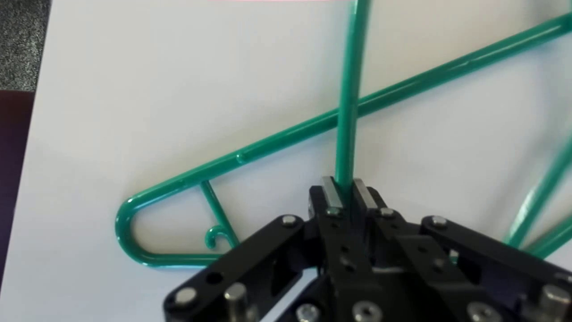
Estimate the real-world distance between the spot at pixel x=452, y=66 and the spot at pixel x=29, y=226. I need it in mm. A rough figure will do. Tell me briefly. I'd say 248 mm.
In this picture, how far from the camera is the spot at pixel x=32, y=229 in mm? A rough figure will do. Tell me briefly. 180 mm.
Is the spot at pixel x=231, y=278 in front of the spot at pixel x=231, y=78, as seen from the camera? Yes.
